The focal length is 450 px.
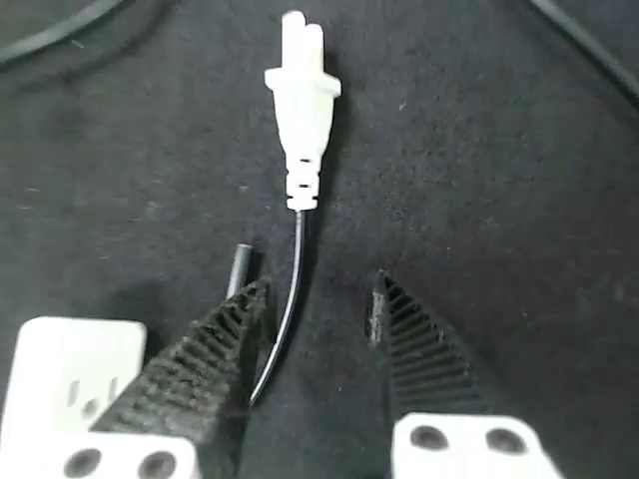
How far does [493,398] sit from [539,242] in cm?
5.7

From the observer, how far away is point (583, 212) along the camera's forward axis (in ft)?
0.409

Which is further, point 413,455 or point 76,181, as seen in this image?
point 76,181

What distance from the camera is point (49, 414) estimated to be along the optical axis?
12.6 centimetres

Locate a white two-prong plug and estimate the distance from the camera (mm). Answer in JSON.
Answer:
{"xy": [302, 99], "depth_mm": 126}

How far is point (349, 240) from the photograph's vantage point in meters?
0.137

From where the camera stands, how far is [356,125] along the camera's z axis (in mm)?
135

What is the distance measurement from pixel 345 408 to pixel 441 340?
0.166ft

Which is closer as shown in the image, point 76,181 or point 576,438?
point 576,438

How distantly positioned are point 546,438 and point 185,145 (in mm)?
139

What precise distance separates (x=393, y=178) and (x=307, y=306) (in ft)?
0.155

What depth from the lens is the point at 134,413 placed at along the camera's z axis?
3.28 inches

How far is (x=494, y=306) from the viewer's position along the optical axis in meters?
0.130

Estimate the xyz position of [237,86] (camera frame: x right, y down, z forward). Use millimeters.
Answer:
(-24, -46, 142)

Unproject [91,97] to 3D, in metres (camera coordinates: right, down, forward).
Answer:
(-0.074, -0.045, 0.152)

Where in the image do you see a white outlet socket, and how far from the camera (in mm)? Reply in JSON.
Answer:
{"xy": [69, 364], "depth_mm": 130}

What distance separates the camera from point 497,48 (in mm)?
127

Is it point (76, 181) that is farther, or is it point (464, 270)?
point (76, 181)

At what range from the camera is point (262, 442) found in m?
0.145
